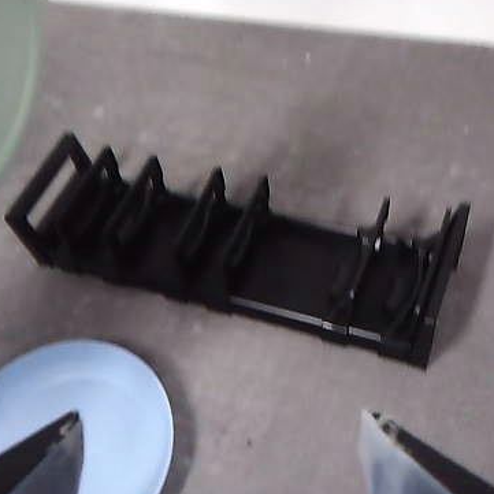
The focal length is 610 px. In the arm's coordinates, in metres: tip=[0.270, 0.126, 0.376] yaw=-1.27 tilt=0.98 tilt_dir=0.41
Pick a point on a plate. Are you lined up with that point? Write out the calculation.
Plate: pixel (96, 379)
Where the gripper would land if lowered vertically: below the picture
Gap right in the picture ~ -0.178 m
Gap up in the picture ~ 0.207 m
Picture right, in the arm's axes = (cos(yaw), sin(yaw)) = (cos(-1.27), sin(-1.27)) = (0.296, -0.955)
Picture up, in the arm's axes = (-sin(yaw), cos(yaw)) = (0.955, 0.296)
Move = gap right * picture right + gap up * picture up = -0.178 * (0.296, -0.955) + 0.207 * (0.955, 0.296) = (0.145, 0.231) m
Goal = tip + move = (0.270, 0.126) + (0.145, 0.231) = (0.415, 0.357) m
Length of the move = sqrt(0.145**2 + 0.231**2) = 0.273 m
Lined up (within 0.02 m)? 0.273 >= 0.02, so no
